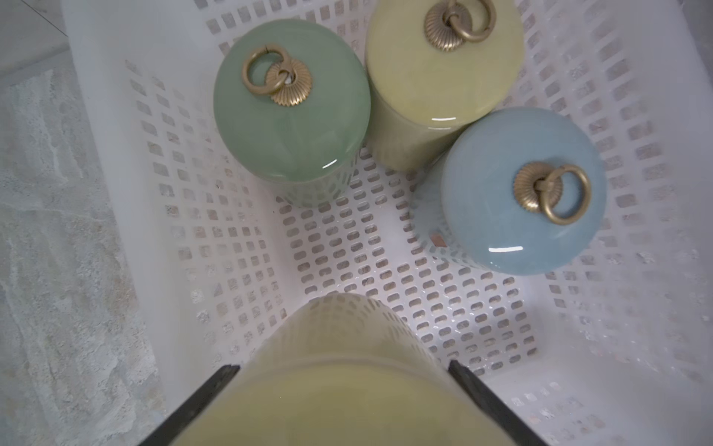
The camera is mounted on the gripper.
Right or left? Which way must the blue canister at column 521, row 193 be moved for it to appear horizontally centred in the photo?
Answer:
left
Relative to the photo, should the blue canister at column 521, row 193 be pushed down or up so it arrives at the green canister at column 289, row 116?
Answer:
up
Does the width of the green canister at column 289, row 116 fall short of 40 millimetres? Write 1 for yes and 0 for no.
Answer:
0
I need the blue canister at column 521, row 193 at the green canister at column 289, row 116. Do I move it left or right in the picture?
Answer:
left
